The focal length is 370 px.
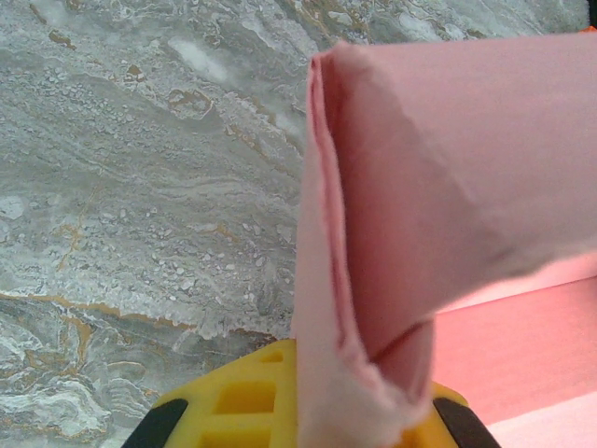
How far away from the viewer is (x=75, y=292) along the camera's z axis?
163 mm

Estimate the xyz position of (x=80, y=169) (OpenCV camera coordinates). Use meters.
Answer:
(-0.104, -0.026, 0.169)

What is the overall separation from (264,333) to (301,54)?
0.162 metres

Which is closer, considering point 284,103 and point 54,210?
point 54,210

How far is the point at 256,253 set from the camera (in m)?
0.194

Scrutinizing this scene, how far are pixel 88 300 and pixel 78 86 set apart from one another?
10.1 centimetres

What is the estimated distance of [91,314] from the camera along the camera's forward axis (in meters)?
0.164

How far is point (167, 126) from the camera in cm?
18.5

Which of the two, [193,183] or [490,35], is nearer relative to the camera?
[193,183]

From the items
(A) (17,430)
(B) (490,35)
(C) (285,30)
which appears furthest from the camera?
(B) (490,35)

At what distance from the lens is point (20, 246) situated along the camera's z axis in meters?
0.157

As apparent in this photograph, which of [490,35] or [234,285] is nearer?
[234,285]

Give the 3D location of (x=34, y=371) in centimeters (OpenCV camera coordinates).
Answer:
(-11.4, 6.3, 15.4)

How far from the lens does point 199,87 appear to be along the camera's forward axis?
0.635ft

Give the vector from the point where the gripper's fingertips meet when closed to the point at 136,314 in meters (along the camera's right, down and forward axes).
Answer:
(-0.079, 0.007, 0.078)

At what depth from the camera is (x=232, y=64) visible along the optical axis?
202 mm

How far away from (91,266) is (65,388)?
53 millimetres

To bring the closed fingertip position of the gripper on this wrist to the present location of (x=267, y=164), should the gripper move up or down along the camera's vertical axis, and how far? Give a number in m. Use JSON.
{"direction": "up", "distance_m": 0.068}

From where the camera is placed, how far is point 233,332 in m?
0.185

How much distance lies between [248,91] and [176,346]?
0.139 meters

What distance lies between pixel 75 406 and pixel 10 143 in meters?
0.119

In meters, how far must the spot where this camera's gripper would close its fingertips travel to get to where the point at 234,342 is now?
0.102

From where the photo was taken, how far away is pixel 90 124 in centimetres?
17.3

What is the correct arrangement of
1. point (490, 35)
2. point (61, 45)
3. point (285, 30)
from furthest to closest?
point (490, 35) → point (285, 30) → point (61, 45)

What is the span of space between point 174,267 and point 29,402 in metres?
0.080

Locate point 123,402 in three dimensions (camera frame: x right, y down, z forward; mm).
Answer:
(-81, 81, 164)

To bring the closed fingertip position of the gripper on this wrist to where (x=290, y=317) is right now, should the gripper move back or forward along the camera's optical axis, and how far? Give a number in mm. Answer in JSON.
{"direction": "forward", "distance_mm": 104}
